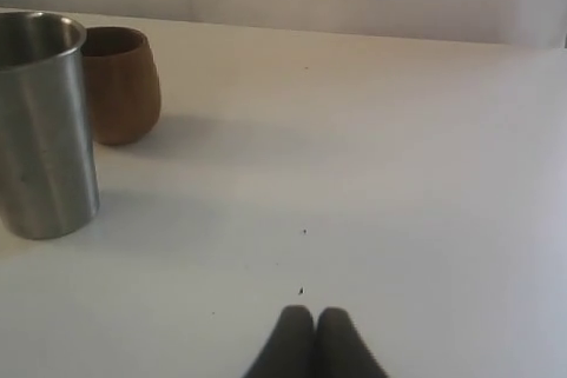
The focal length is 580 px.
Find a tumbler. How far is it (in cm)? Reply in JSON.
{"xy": [25, 121], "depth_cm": 31.1}
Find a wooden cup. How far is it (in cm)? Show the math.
Position in the image: (120, 81)
Opposite edges: (117, 27), (128, 144)
Size in pixels = √((128 − 117)² + (144 − 27)²) = 118 px
Real size ≈ 9.2 cm
Depth = focal length × real size ÷ size in pixels = 580 × 9.2 ÷ 118 = 45.2 cm
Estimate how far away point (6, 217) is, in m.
0.356
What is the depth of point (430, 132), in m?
0.501
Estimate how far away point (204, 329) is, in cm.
31.0
